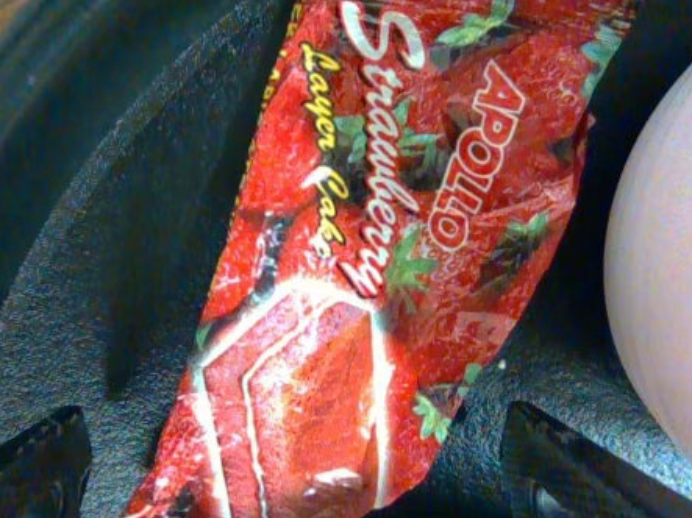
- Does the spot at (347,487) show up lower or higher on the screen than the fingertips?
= lower
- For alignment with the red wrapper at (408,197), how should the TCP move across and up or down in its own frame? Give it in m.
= right 0.021; up 0.041
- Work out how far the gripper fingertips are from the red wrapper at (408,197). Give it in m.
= 0.048
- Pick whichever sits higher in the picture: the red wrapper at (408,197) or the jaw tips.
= the red wrapper at (408,197)
